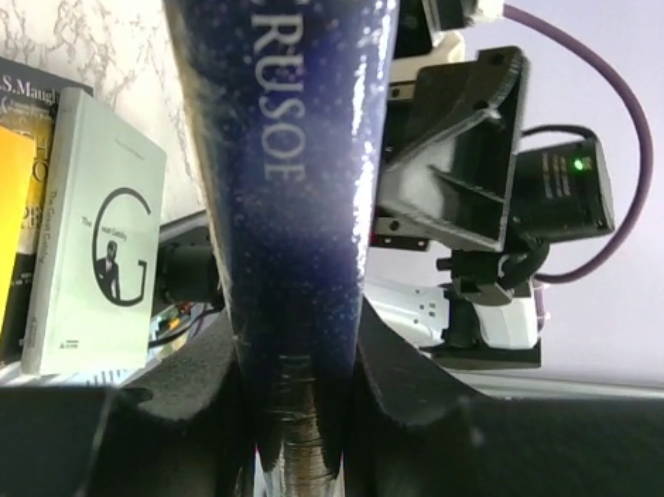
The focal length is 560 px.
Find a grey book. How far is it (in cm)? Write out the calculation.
Location: (93, 276)
Edges: (82, 370), (118, 117)
Span in the image = sqrt((118 - 82)**2 + (370 - 117)**2) = 256 px
True span ~ 21.1 cm
Distance from the camera = focal length * true span / span in the image = 560 * 21.1 / 256 = 46.2 cm
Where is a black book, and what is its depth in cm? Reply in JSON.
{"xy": [12, 93], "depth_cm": 38.8}
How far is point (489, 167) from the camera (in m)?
0.26
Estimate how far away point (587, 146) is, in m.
0.32
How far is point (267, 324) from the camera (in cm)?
8.1
